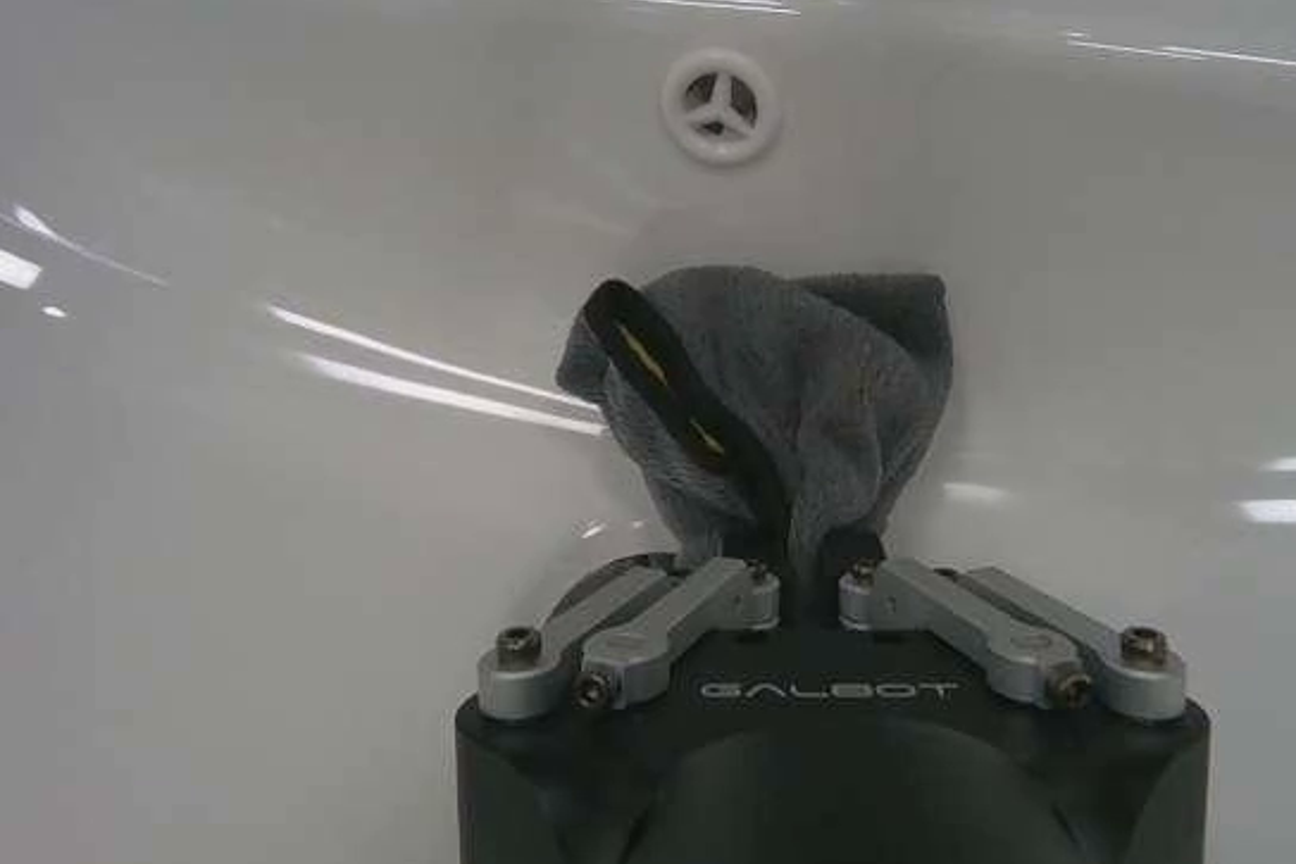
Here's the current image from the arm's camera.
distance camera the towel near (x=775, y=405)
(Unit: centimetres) 19cm
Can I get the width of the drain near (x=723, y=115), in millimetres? 29mm
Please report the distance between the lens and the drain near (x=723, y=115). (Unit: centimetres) 22cm
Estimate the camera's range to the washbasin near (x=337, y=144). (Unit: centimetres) 25cm
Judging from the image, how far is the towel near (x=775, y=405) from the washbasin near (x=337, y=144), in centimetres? 14cm
